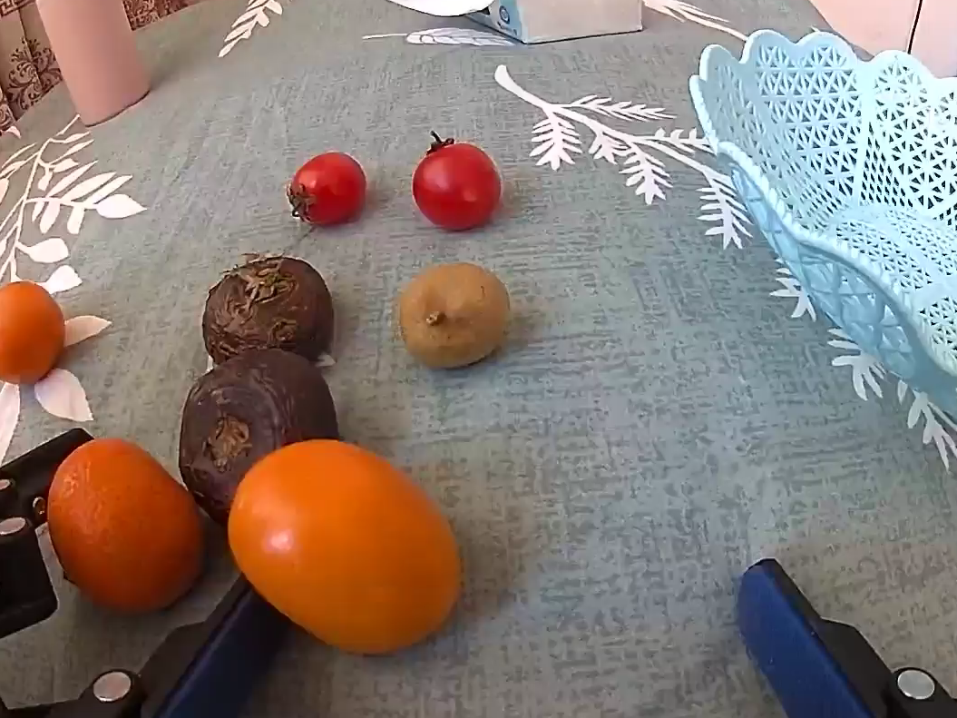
Which side of the photo is the light blue lattice basket near column 949, row 233 on, right or left?
Answer:
right
Suppose a haze effect is added that grows stronger toward the top of the picture; which of the brown fruit near column 450, row 307 or the orange near column 334, row 536 looks hazier?
Answer:
the brown fruit
If someone wrongly assumed the brown fruit near column 450, row 307 and the orange near column 334, row 536 were equally far from the camera, would they underestimate or overestimate how big the brown fruit near column 450, row 307 is compared with the orange near column 334, row 536?
Answer:
underestimate
For the orange near column 334, row 536 and the brown fruit near column 450, row 307 to be equally far from the camera by moving only the brown fruit near column 450, row 307, should the brown fruit near column 450, row 307 go toward the camera or away from the camera?
Answer:
toward the camera
